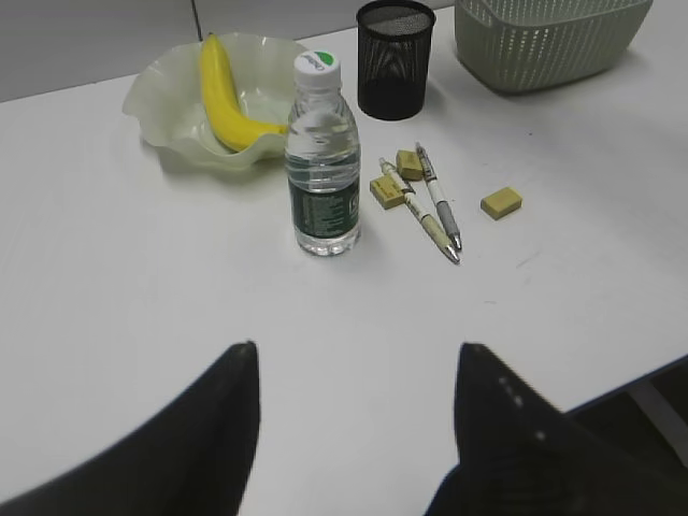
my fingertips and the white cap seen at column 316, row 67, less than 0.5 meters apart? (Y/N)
Y.
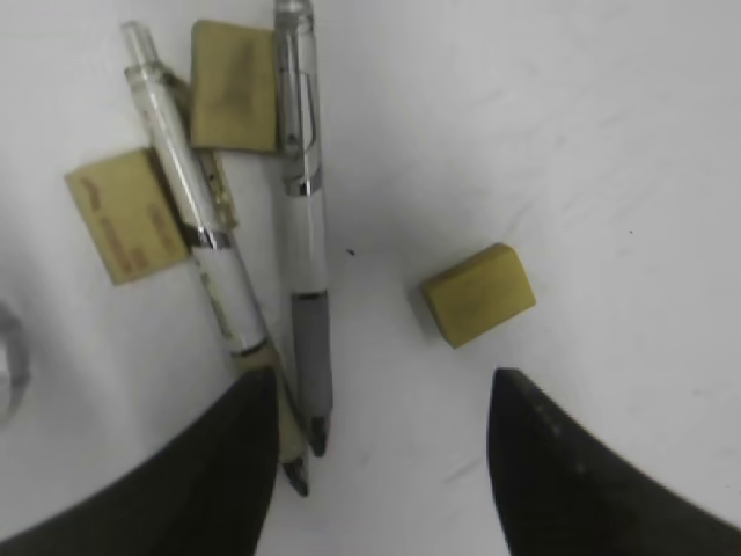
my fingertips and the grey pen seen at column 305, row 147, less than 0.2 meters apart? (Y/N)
Y.
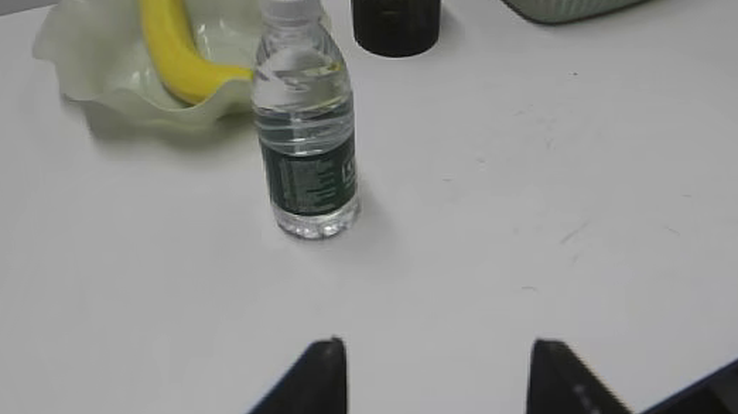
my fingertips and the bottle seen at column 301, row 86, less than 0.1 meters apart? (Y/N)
N.
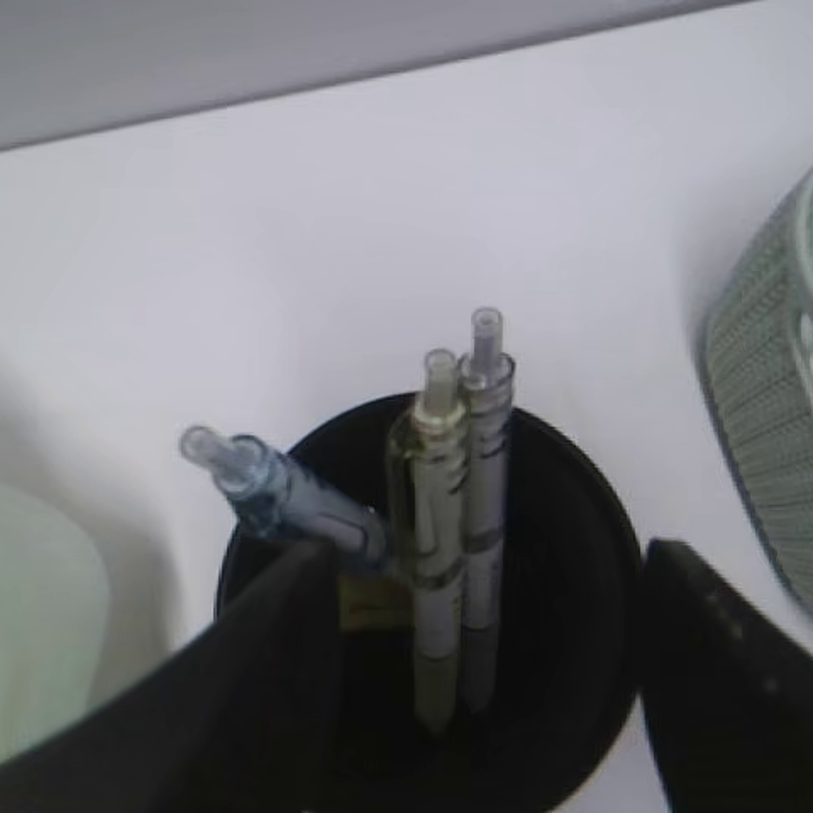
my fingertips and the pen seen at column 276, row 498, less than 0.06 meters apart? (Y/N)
Y.
